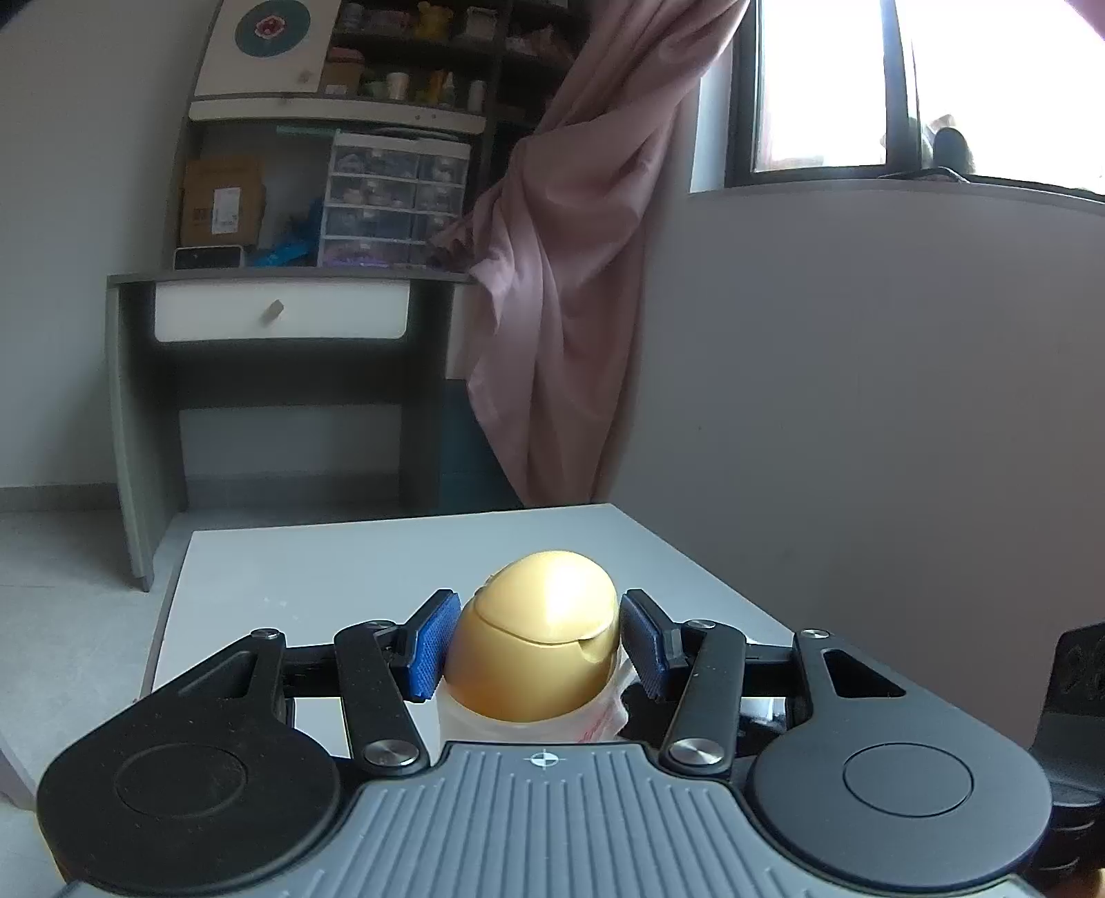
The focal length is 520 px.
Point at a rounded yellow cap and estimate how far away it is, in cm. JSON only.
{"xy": [535, 640], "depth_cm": 10.6}
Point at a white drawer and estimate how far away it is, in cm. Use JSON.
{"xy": [190, 310], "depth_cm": 89.5}
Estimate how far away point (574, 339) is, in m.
1.22
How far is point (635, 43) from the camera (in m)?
0.92
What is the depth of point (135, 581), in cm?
107.2
